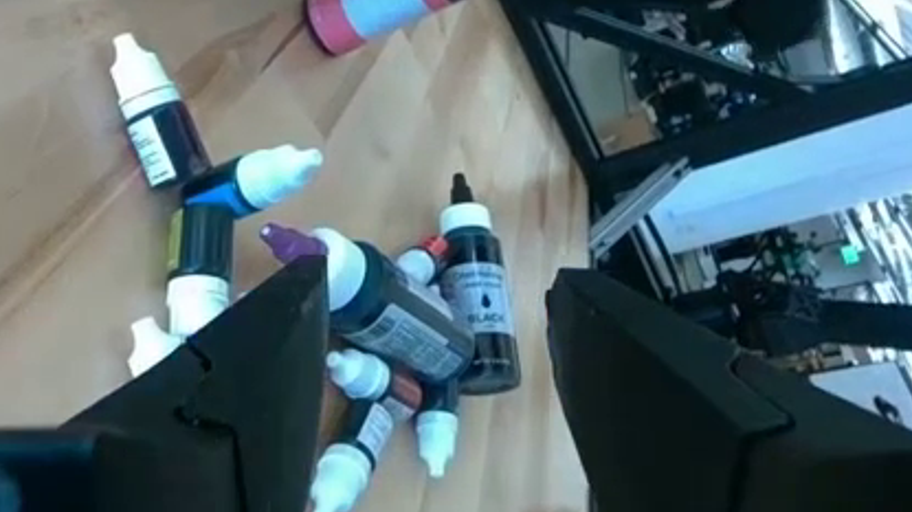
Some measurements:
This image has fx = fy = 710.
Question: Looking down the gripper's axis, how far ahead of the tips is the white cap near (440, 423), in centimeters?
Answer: Around 10.5 cm

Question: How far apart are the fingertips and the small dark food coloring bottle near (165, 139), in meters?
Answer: Around 0.097 m

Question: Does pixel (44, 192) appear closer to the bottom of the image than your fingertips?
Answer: No

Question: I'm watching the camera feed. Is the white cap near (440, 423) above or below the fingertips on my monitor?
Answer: Below

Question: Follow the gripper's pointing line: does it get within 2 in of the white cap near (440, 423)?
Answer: No

